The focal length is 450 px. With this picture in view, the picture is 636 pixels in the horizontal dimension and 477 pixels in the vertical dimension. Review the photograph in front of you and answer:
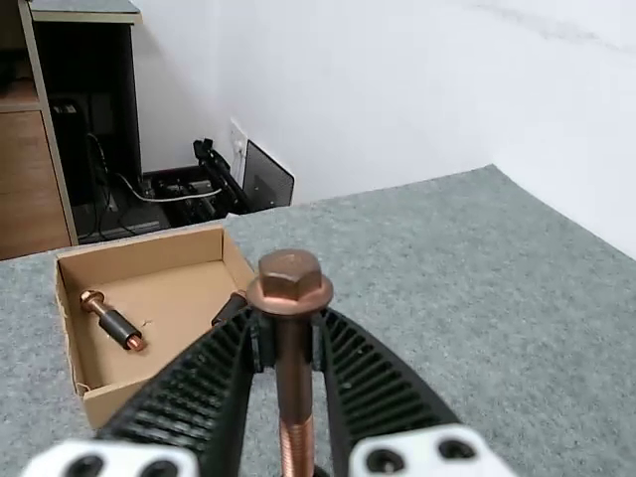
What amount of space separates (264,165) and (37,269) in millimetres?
815

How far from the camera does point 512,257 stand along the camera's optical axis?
1.744 ft

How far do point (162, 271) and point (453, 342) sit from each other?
288mm

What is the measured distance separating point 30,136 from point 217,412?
43.71 inches

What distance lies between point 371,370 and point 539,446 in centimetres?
32.3

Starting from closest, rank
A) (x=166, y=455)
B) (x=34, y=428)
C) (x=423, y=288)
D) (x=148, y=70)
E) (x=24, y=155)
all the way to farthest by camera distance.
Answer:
(x=166, y=455), (x=34, y=428), (x=423, y=288), (x=24, y=155), (x=148, y=70)

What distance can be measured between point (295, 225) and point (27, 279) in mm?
294

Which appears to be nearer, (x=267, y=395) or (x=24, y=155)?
(x=267, y=395)

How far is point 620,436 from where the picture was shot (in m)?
0.353

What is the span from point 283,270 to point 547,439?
0.336 meters

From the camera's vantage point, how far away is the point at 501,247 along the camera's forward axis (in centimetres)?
54.7

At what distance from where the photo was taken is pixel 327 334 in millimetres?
113

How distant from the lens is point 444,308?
0.461 m

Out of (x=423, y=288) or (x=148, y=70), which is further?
(x=148, y=70)

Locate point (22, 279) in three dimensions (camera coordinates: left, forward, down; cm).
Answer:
(28.3, 45.3, 4.7)

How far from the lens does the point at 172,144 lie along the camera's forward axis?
1.494 metres

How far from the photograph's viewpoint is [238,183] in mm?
1425

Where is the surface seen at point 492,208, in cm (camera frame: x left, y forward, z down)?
(-25.6, 62.0, -3.4)

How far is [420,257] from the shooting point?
0.524 m

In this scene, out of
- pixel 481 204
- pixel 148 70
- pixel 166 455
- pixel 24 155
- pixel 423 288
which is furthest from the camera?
pixel 148 70

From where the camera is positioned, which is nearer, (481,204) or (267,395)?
(267,395)

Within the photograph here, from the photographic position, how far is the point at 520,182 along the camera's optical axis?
638mm

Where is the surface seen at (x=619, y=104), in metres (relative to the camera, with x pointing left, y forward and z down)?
(-0.358, 0.514, -0.146)
